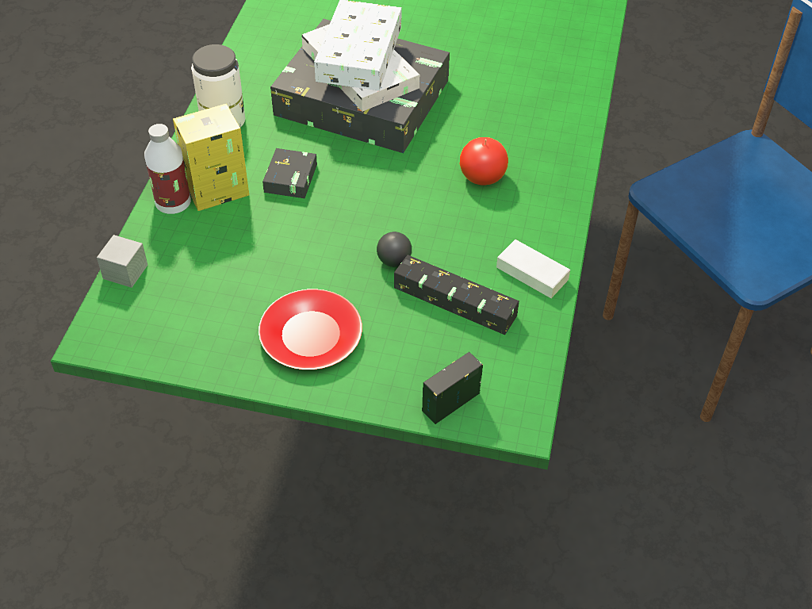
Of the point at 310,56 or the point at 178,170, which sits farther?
the point at 310,56

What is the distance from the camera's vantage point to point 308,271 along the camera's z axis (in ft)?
5.885

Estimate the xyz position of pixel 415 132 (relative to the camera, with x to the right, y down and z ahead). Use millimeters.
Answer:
(16, -309, 2001)

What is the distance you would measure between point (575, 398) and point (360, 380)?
123.8 cm

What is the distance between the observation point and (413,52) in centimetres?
205.1

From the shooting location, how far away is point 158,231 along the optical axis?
1846mm

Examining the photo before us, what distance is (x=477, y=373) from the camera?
1597 millimetres

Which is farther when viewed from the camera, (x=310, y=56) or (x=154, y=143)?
(x=310, y=56)

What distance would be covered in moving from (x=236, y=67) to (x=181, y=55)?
1.821 metres

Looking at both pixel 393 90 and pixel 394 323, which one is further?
pixel 393 90

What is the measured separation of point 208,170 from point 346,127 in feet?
0.937

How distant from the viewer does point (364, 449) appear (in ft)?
8.809

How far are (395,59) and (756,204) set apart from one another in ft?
3.414

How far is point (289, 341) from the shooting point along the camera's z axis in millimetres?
1697

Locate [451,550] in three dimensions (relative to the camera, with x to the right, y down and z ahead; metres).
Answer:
(0.103, 0.554, 2.515)

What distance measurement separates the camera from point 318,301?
1739 mm

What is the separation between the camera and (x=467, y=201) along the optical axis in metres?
1.901

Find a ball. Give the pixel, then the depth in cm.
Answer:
(393,248), 176.0 cm
